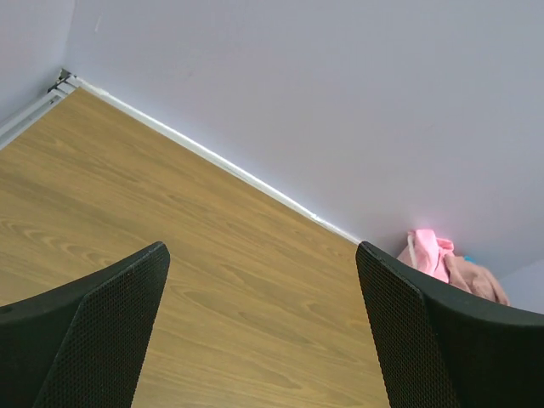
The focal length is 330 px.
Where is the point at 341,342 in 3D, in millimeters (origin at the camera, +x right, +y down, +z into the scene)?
(127, 253, 626)

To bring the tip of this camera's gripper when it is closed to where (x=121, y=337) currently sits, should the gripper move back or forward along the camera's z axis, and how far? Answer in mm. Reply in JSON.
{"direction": "back", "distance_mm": 44}

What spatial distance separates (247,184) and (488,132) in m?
0.498

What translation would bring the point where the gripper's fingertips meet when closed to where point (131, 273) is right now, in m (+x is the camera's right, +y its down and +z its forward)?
(-0.042, 0.003, -0.037)

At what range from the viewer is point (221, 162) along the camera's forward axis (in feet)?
2.397

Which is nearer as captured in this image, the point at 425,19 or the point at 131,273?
the point at 131,273

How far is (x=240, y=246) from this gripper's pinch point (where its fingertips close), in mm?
475

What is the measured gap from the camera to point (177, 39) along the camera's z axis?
0.584m

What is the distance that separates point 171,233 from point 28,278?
20.3cm

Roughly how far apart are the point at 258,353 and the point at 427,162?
1.686 feet

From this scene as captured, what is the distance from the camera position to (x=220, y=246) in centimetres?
59.0

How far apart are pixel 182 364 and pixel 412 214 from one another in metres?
0.621

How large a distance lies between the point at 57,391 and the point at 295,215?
71.0cm

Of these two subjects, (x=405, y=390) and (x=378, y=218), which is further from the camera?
(x=378, y=218)

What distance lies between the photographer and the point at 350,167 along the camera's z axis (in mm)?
735

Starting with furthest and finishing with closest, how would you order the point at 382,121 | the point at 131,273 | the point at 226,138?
the point at 226,138 > the point at 382,121 > the point at 131,273

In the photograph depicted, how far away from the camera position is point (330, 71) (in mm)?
598

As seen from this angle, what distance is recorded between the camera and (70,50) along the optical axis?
0.614 metres

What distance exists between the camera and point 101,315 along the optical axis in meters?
0.093

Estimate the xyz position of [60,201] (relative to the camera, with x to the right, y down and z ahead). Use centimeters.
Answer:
(-30.4, -1.0, 47.0)

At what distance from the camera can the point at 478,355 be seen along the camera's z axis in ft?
0.200

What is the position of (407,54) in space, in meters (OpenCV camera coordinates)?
(0.229, -0.263, 0.566)

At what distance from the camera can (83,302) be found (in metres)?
0.085

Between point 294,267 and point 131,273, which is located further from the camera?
point 294,267

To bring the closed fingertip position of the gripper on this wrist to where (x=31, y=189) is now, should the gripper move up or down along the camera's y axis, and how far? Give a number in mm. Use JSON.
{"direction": "up", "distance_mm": 45}

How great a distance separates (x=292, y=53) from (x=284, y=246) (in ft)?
1.206

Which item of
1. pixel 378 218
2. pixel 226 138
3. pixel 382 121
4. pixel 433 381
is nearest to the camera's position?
pixel 433 381
